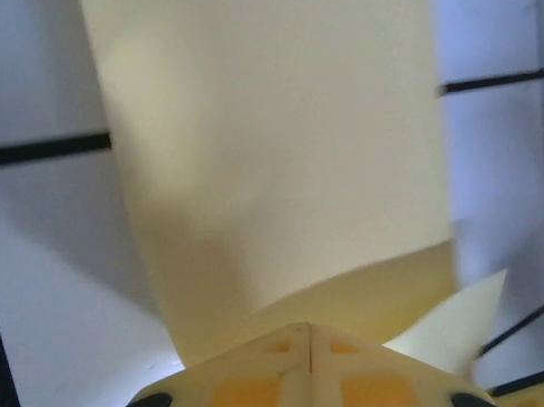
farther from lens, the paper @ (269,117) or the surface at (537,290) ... The surface at (537,290)
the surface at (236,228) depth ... 0.110 m
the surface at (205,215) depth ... 0.106 m
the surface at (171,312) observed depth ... 0.104 m
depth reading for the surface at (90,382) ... 0.097 m
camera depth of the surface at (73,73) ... 0.089 m
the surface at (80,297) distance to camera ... 0.094 m
